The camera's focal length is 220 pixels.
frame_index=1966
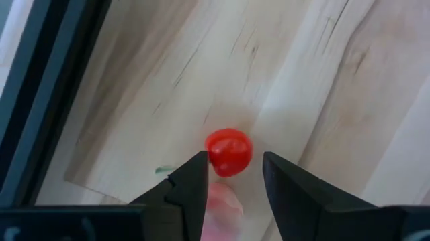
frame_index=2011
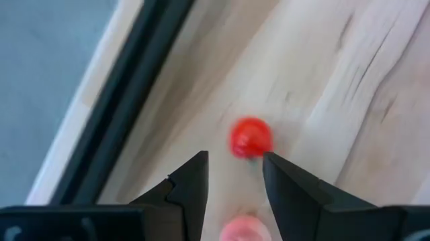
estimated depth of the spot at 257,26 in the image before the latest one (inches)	4.5
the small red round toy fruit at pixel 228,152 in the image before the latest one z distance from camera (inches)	4.1
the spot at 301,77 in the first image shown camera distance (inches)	4.8
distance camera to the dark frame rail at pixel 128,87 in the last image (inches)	4.4
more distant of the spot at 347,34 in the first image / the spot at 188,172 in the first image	spot at 347,34 in the first image
